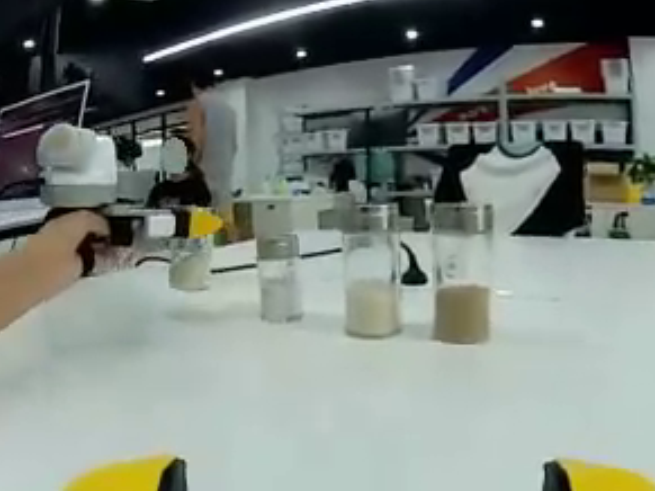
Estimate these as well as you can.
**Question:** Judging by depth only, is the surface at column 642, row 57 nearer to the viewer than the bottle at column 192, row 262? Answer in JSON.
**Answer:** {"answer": false}

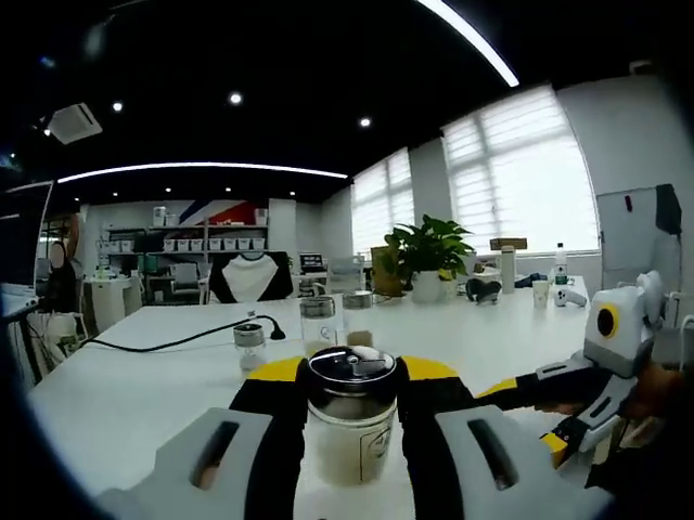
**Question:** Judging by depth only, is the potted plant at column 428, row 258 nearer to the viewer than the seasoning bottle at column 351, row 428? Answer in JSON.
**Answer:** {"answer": false}

